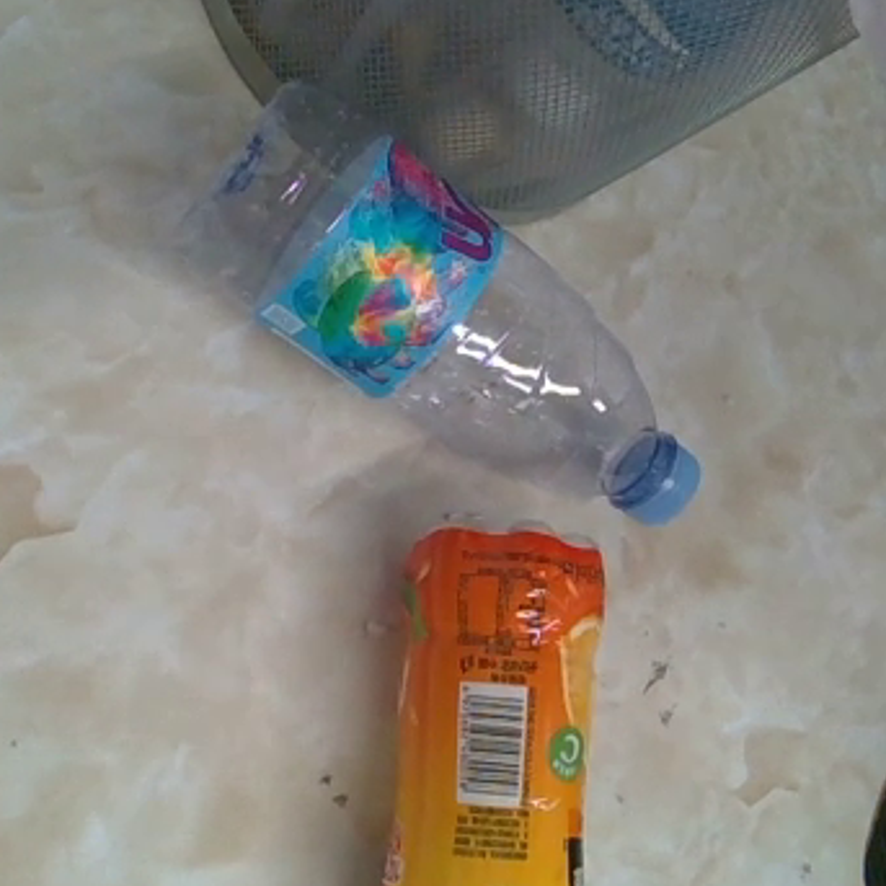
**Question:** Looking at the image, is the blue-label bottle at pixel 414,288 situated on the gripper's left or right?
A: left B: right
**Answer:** B: right

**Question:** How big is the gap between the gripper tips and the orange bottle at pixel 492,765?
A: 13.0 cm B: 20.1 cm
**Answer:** B: 20.1 cm

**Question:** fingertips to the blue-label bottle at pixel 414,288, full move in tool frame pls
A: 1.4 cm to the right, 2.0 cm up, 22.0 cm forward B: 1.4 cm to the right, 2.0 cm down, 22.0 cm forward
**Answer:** B: 1.4 cm to the right, 2.0 cm down, 22.0 cm forward

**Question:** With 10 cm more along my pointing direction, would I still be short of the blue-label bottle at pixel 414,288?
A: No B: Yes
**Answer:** B: Yes

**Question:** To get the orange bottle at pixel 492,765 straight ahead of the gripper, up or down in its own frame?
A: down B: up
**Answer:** A: down

